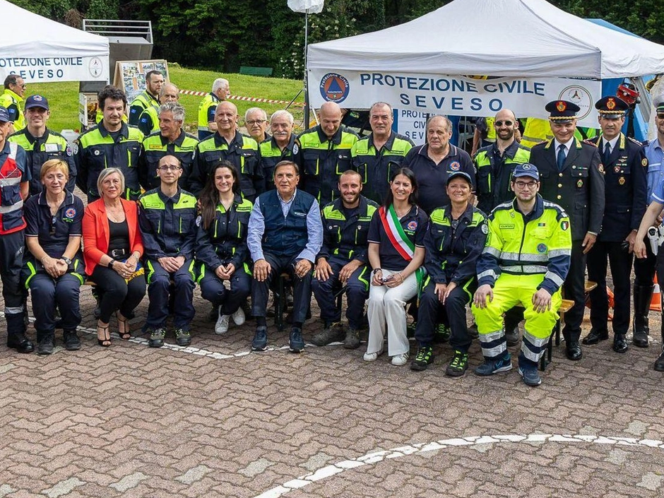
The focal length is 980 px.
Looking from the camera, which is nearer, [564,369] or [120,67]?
[564,369]

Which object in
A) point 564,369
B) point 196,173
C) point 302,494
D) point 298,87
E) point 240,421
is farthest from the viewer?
point 298,87

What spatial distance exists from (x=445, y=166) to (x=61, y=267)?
3.34m

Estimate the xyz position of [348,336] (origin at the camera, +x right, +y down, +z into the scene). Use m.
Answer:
(0.14, 0.75, 8.40)

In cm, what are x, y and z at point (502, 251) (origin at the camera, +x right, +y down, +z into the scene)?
(133, 2, 769)

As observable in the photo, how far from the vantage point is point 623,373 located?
7.86 meters

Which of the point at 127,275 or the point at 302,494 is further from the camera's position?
the point at 127,275

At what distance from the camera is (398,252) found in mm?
8168

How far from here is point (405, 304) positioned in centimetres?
806

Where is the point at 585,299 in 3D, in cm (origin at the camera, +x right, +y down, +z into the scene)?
(215, 42, 834)

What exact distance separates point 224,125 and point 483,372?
135 inches

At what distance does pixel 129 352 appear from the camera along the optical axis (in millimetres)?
8166

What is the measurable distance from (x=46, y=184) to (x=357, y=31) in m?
37.5

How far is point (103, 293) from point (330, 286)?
191 centimetres

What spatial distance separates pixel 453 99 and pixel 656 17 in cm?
2976

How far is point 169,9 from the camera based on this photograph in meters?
45.8

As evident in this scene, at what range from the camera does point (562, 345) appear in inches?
340

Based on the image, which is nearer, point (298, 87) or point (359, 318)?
point (359, 318)

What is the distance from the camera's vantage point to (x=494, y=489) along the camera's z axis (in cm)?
579

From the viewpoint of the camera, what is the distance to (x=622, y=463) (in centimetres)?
616

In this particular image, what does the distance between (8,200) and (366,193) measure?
3.17 metres

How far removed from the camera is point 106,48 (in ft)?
50.8

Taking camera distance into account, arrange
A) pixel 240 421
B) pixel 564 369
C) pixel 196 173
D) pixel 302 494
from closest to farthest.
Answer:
pixel 302 494 → pixel 240 421 → pixel 564 369 → pixel 196 173
